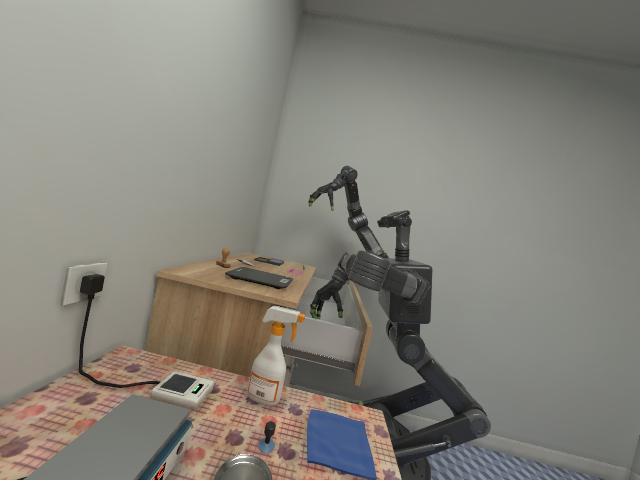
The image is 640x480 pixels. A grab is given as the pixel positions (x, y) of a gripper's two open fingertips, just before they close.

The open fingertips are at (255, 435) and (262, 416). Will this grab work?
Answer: No

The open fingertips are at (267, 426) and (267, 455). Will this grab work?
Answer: Yes

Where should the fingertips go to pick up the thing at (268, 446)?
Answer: [[257, 438], [278, 442]]

